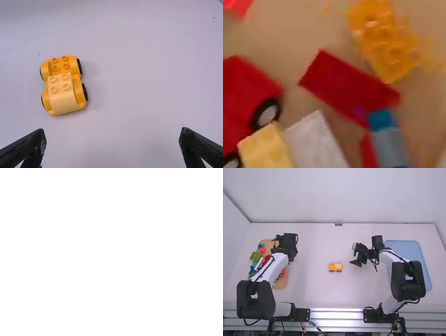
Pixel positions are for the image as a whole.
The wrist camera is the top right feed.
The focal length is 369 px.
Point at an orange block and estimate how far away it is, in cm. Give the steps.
Position in the image: (384, 39)
Opposite edges: (361, 56), (409, 24)
Size in pixels = sqrt((409 - 361)**2 + (56 - 24)**2) = 58 px
Real size ~ 3.9 cm
Distance = focal length * real size / size in pixels = 369 * 3.9 / 58 = 24.8 cm
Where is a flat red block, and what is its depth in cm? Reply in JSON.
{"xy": [347, 85], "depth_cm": 24.8}
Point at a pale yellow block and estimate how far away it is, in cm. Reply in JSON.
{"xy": [268, 161], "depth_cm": 25.0}
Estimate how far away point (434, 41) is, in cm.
25.7
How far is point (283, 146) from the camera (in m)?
0.250
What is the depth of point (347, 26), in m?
0.286
